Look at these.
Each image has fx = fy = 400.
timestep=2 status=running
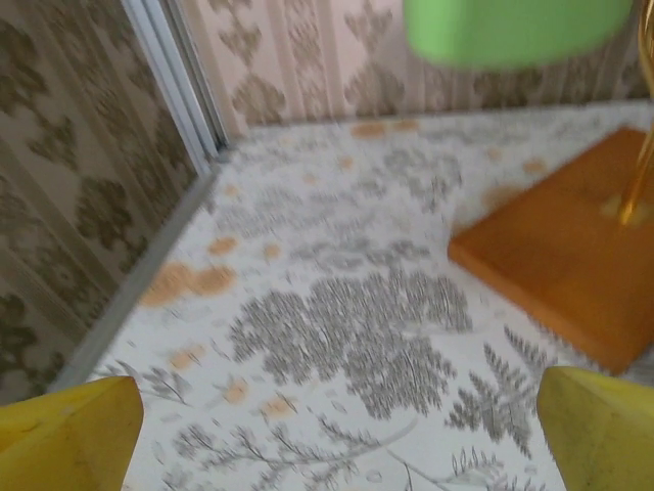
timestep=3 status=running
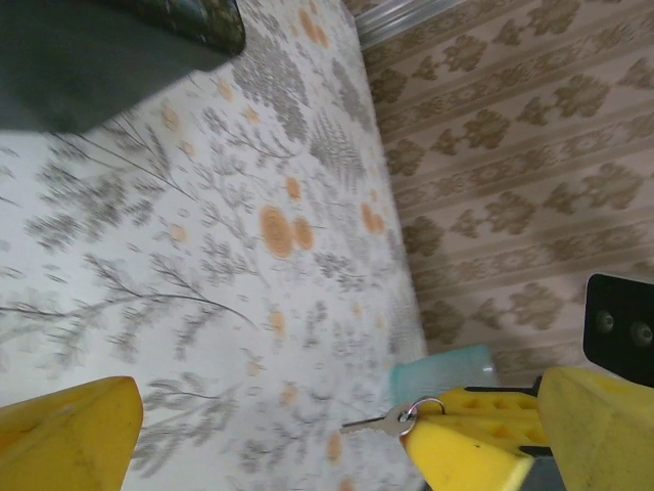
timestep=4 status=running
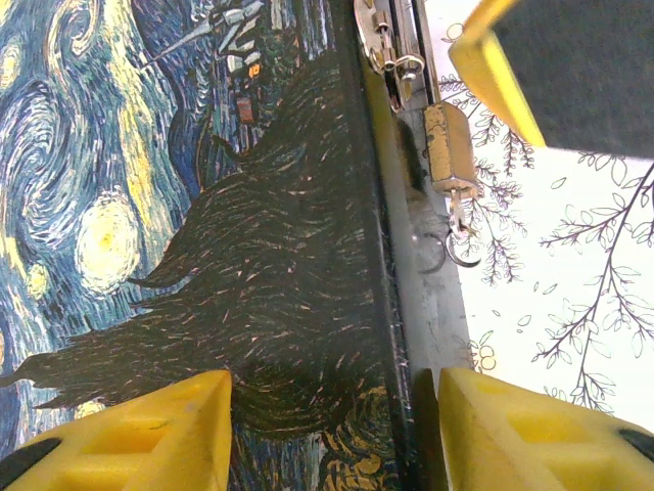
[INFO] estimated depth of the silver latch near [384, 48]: 96 mm
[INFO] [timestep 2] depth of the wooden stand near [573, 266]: 239 mm
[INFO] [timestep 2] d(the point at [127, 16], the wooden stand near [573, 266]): 453 mm
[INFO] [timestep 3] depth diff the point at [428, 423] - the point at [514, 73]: -478 mm
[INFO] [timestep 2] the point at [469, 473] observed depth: 184 mm
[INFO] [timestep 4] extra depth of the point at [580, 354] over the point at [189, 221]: 26 mm
